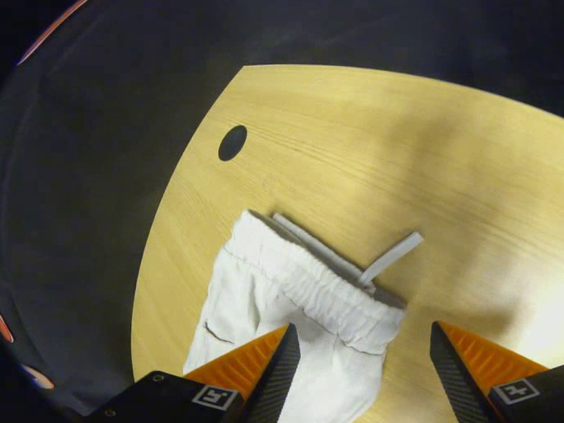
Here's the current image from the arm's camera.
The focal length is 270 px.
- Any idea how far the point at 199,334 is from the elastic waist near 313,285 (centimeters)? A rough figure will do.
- About 18 cm.
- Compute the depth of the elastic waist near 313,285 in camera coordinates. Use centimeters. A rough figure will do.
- About 17 cm.
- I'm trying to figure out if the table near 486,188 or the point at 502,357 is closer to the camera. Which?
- The point at 502,357.
